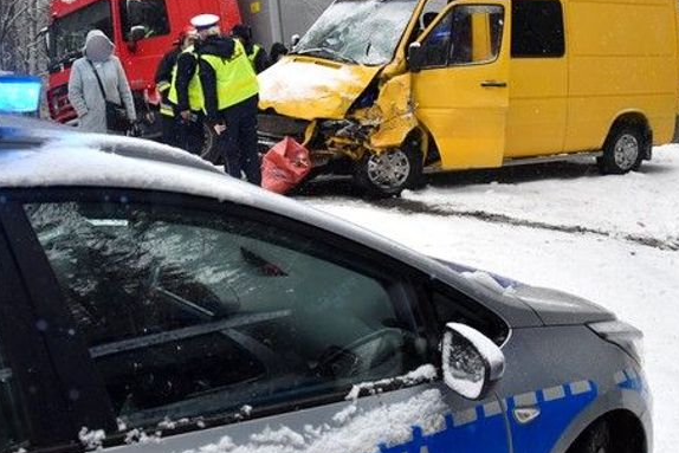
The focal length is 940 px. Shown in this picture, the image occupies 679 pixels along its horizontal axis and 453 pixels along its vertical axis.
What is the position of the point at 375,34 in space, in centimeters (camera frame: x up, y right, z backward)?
(201, 38, -978)

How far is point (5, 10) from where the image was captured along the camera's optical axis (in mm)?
18098

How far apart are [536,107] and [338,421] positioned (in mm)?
9049

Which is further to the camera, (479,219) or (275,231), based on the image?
(479,219)

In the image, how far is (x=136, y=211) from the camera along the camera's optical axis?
75.3 inches

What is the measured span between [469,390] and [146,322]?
77 cm

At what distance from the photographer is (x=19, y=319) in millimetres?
1658

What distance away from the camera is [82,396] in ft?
5.57

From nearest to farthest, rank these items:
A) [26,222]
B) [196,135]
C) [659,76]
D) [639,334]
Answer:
[26,222], [639,334], [196,135], [659,76]

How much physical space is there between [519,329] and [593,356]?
0.34 metres

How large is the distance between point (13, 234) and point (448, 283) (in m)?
1.21

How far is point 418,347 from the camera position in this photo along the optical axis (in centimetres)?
236

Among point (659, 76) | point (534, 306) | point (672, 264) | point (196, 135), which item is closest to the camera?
point (534, 306)

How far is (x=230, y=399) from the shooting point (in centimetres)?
197

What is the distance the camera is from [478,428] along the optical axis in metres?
2.36

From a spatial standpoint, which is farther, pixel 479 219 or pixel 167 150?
pixel 479 219

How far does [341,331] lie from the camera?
90.5 inches

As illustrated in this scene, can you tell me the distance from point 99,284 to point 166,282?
7.5 inches

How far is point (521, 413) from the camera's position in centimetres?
250

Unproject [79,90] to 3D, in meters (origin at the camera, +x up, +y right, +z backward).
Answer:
(1.16, -2.21, -8.01)

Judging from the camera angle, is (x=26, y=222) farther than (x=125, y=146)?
No

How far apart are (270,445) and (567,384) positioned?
1.10 m

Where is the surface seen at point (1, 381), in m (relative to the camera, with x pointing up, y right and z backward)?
(-0.26, -0.57, -1.62)
